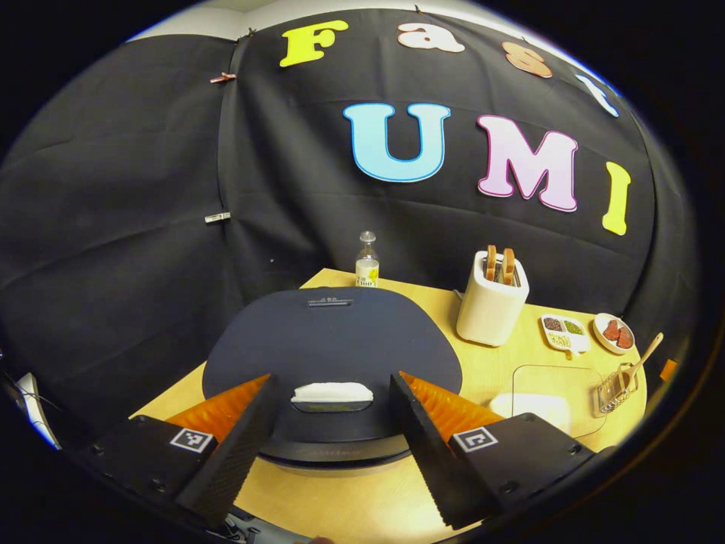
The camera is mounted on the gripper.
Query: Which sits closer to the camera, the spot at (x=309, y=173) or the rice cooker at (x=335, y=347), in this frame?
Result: the rice cooker at (x=335, y=347)
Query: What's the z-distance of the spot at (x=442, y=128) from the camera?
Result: 574 millimetres
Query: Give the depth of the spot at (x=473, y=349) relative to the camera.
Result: 475 millimetres
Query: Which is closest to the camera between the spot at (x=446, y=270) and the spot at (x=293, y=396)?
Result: the spot at (x=293, y=396)
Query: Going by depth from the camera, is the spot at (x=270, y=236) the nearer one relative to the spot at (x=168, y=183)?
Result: no
